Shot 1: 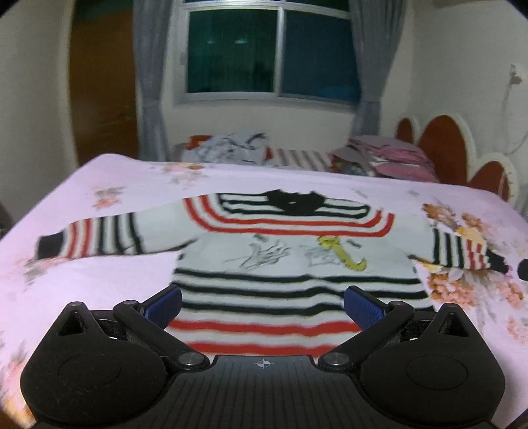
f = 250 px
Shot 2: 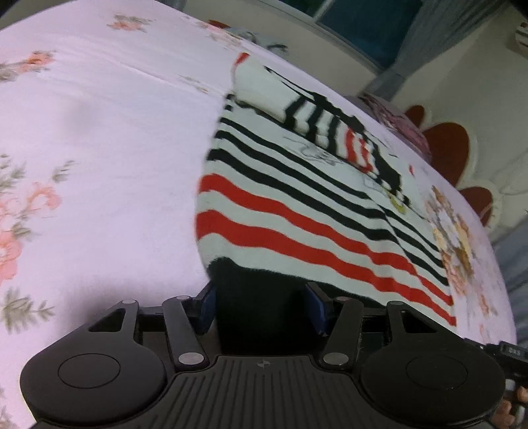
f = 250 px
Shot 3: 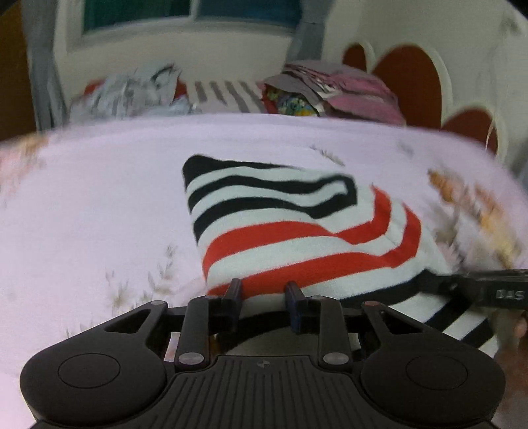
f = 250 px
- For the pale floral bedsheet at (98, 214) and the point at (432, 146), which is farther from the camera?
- the point at (432, 146)
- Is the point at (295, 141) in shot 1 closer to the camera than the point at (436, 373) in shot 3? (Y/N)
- N
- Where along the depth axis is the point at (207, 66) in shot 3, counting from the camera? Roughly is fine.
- 1.39 meters
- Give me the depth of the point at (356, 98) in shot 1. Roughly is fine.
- 1.92 meters
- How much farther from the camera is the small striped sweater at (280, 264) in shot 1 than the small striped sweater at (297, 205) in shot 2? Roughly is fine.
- 0.19 meters
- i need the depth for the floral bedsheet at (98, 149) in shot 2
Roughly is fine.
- 0.15 meters
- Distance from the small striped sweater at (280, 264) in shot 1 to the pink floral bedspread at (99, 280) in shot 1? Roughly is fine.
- 0.32 meters
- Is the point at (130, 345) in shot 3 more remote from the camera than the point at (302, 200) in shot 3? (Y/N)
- N
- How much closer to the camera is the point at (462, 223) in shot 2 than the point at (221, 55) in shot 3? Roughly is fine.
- 0.71 meters
